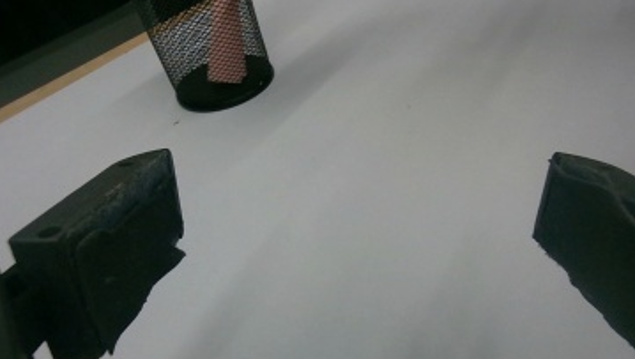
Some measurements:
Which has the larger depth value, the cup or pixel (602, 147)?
the cup
